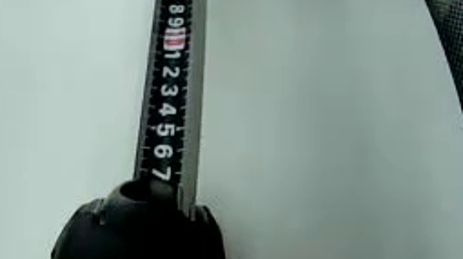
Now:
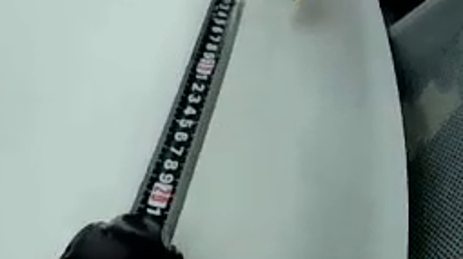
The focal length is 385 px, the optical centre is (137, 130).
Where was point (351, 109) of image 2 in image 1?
[359, 4]
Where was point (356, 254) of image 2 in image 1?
[407, 164]
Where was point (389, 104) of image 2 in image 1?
out of view
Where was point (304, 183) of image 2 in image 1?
[331, 96]
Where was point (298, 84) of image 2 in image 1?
out of view
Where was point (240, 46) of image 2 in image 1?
out of view
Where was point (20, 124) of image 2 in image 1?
out of view
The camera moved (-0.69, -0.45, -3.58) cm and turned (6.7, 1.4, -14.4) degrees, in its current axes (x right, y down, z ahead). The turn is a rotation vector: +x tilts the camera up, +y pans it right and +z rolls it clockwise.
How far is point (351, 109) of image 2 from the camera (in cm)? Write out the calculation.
Same point in image 1: (359, 4)
Lens distortion: too large to triangulate
Depth by eye ~ 26.9 cm
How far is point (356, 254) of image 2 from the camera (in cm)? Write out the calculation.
Same point in image 1: (407, 164)
Lens distortion: too large to triangulate
Depth by eye ~ 20.6 cm
